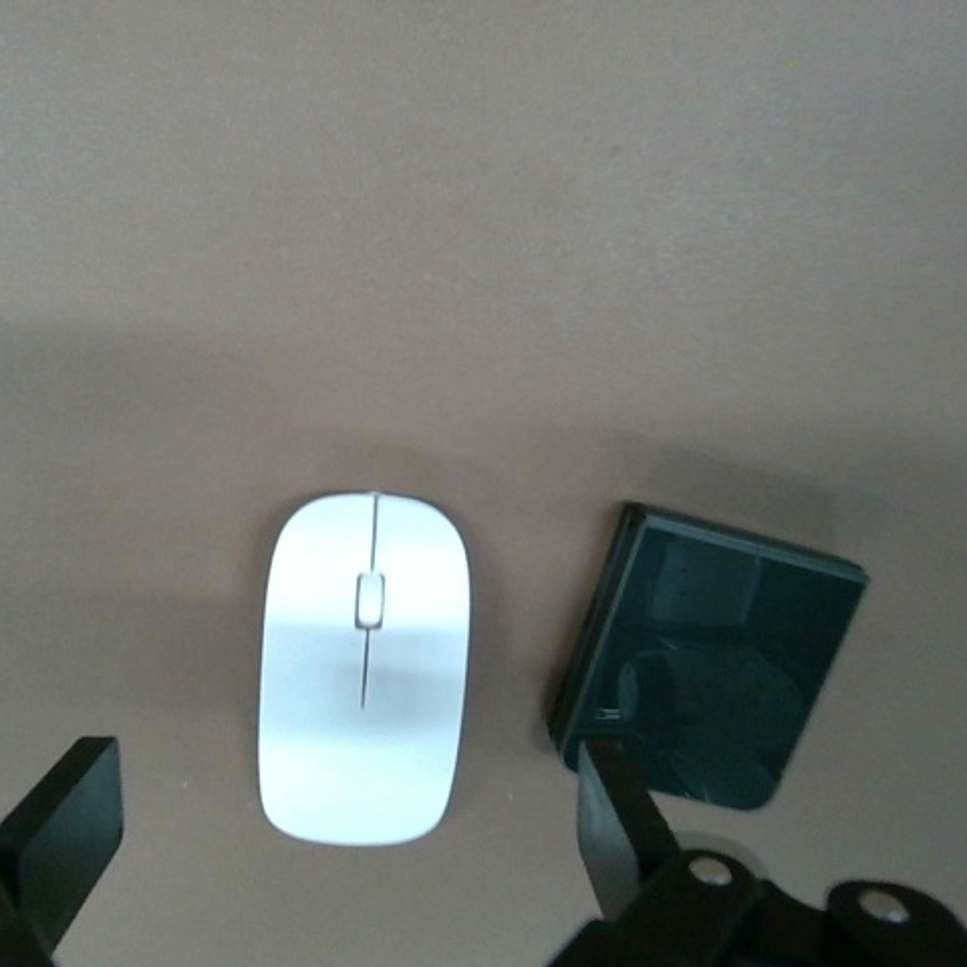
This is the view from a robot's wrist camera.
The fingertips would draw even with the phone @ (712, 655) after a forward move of 5.8 centimeters.
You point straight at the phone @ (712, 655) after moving 9.9 centimeters to the right and 1.1 centimeters up.
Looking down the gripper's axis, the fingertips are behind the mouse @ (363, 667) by 4.7 centimeters.
